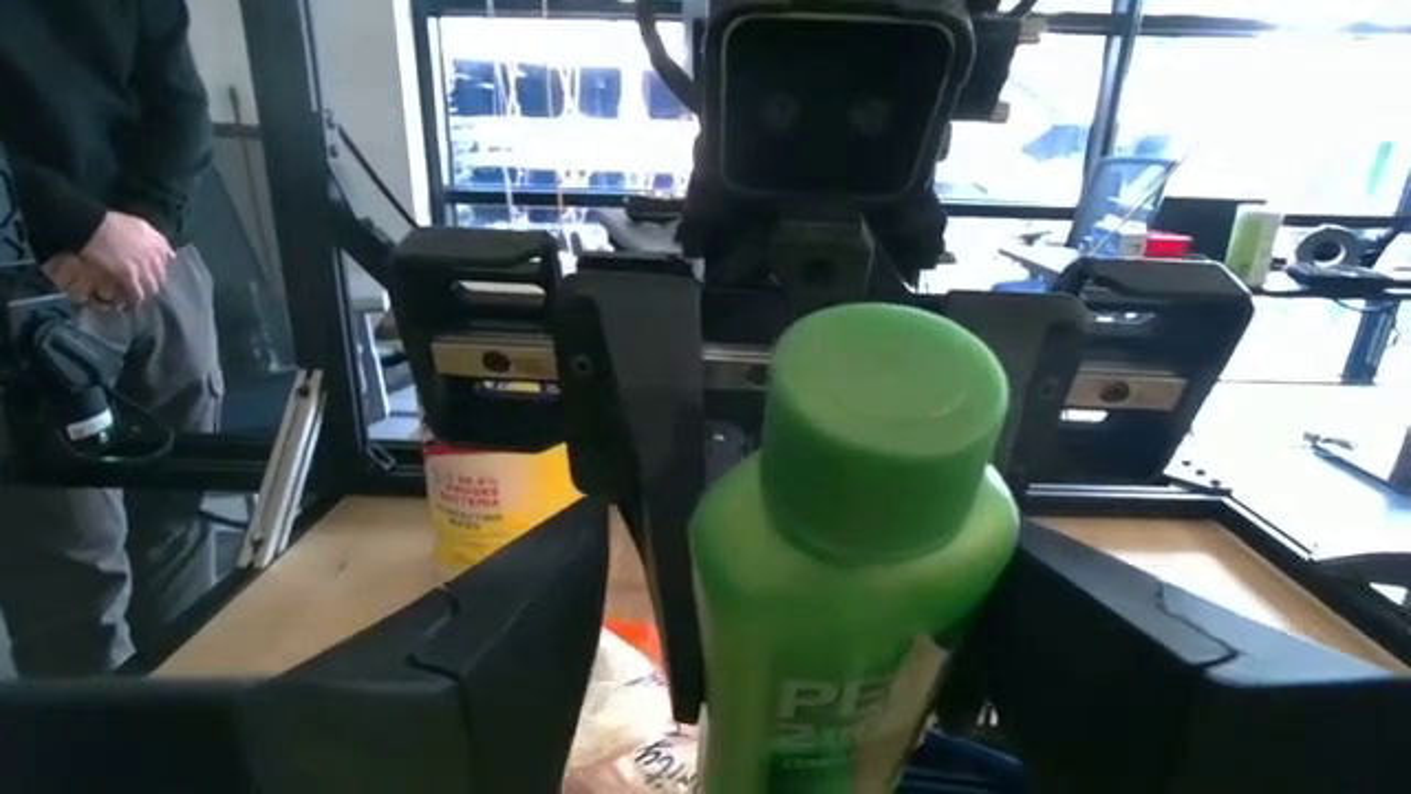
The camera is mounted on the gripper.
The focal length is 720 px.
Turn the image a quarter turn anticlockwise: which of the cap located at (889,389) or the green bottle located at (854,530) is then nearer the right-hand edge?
The green bottle.

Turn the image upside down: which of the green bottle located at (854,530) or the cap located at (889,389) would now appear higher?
The green bottle.

